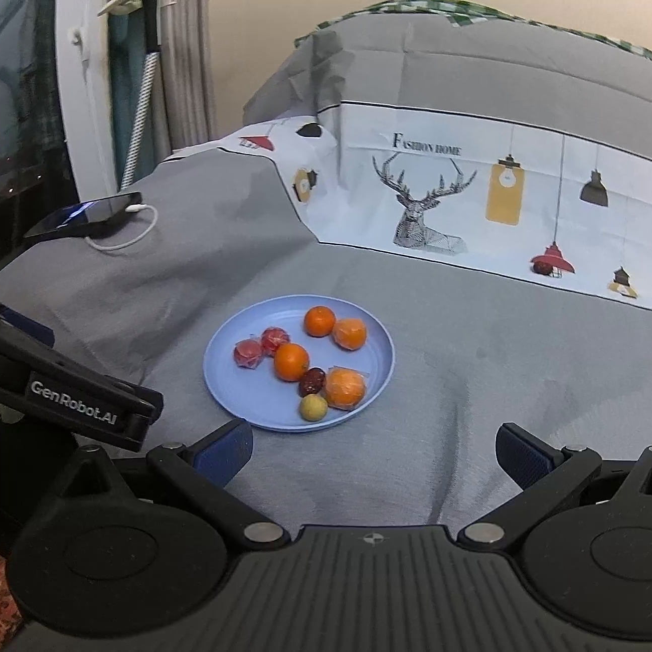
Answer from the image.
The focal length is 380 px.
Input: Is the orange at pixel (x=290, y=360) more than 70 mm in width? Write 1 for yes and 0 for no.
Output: 0
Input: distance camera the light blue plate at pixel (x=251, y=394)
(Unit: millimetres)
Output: Around 358 mm.
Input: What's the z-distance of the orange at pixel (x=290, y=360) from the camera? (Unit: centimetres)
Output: Roughly 36.1 cm from the viewpoint.
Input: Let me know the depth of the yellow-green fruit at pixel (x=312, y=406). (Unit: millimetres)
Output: Depth: 332 mm.
